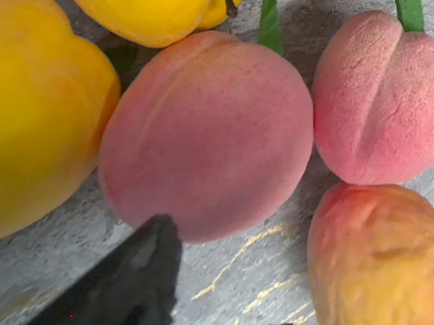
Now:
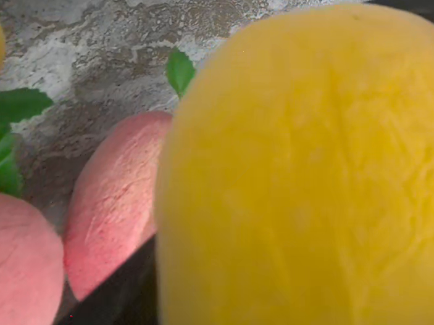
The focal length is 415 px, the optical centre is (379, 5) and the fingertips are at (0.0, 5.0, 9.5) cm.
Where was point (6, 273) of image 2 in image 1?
[281, 100]
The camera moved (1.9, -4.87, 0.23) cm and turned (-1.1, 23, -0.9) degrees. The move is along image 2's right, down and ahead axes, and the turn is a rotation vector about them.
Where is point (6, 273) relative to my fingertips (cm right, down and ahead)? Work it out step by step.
In image 1: (281, 100)
Lens distortion: small
Corrected for the turn = (281, 100) rotated by (1.1, -23, 0.9) degrees = (73, 107)
Parallax in y = 107 - 273 = -166 px
Pixels from centre = 107 - 5 = 102 px
Depth = (focal length * move down - pixels from centre * move ahead) / parallax = (415 * (-4.87) - 102 * 0.23) / (-166) = (-2021.05 - 23.46) / (-166) = -2044.51 / (-166) = 12.3 cm
Right of the camera ≈ -11.1 cm
Down from the camera ≈ 7.5 cm
Offset = (right, down, depth) - fingertips = (-11.1, 7.5, 12.3) - (0.0, 5.0, 9.5) = (-11.1, 2.5, 2.8) cm
Would closing now pinch that exact spot? no
